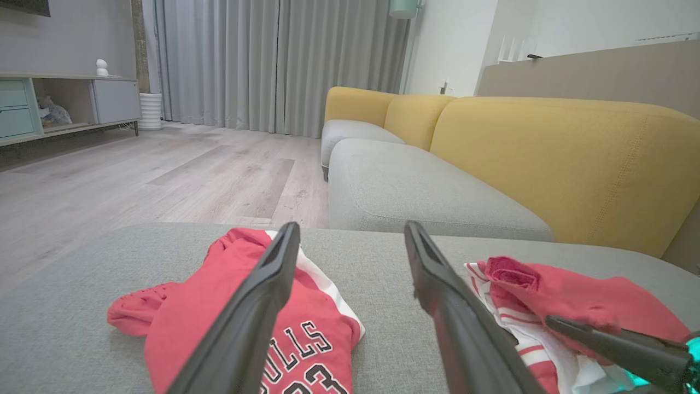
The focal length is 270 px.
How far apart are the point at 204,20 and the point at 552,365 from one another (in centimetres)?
398.9

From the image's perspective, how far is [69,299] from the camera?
0.780 feet

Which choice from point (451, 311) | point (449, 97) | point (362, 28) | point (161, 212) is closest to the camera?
point (451, 311)

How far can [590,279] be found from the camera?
0.256 metres

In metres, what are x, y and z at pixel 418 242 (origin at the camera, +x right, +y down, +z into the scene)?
(0.023, 0.011, 0.091)

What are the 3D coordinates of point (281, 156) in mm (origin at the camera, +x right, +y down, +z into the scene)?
(-600, -465, 2343)

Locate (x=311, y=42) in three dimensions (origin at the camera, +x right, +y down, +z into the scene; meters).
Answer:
(-0.455, -1.979, 3.137)

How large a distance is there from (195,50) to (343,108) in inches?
77.28

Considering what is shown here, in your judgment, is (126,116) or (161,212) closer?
(161,212)

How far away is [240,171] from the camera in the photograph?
1.817 meters

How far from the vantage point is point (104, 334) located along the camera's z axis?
0.677 feet

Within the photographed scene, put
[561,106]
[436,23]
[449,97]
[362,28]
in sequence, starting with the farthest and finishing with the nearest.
[362,28], [436,23], [449,97], [561,106]

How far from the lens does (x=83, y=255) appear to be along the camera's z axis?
0.311m

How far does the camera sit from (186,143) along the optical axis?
7.695 ft

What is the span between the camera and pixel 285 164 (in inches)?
83.43

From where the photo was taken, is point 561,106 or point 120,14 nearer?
point 561,106

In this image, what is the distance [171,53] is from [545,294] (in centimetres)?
406.5

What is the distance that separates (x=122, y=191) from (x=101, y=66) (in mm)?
1601

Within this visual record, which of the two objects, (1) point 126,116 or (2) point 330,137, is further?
(1) point 126,116

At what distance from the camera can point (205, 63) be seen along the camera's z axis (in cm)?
310.1

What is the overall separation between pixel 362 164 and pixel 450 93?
1.522 metres

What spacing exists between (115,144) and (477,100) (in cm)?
256.0

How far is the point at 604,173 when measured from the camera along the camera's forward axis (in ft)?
2.039
